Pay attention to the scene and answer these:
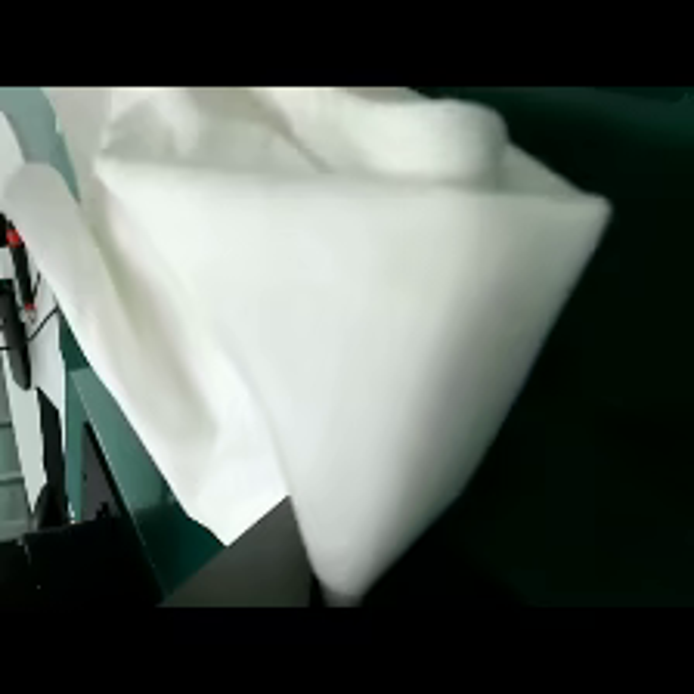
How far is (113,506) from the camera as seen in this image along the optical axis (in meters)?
0.52

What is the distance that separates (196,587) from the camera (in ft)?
0.36

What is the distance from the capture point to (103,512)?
0.54 m

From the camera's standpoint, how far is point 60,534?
0.53m
